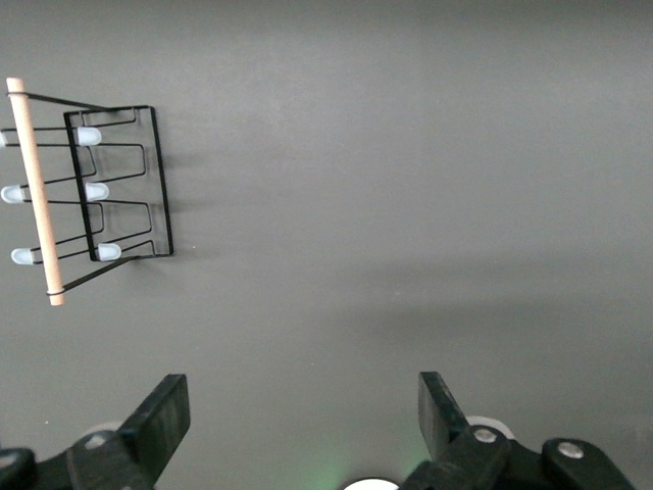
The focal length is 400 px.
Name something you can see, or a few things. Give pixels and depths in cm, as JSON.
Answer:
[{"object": "black cup holder", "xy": [98, 189], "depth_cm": 48.3}, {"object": "smooth pale wooden rod", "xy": [35, 189], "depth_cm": 43.5}]

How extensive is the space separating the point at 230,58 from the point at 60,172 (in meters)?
0.317

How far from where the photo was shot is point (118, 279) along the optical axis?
0.639 metres

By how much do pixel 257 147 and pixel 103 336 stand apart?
1.350 ft

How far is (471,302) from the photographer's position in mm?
626

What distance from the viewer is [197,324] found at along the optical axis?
0.651 meters

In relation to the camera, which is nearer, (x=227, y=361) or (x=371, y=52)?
(x=371, y=52)

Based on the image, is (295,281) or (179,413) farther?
(295,281)

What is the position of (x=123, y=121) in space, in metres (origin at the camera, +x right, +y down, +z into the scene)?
(-0.307, -0.190, 0.586)

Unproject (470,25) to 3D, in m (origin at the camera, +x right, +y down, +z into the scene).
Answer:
(0.195, -0.310, 0.542)

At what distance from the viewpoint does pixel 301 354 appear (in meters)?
0.655

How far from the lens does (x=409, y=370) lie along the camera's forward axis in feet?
2.145

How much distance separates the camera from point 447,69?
555mm

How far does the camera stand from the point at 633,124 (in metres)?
0.562

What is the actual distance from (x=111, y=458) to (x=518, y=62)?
63.6cm

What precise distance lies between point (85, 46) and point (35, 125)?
0.467 ft

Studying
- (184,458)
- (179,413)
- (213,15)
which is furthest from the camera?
(184,458)

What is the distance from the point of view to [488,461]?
9.5cm
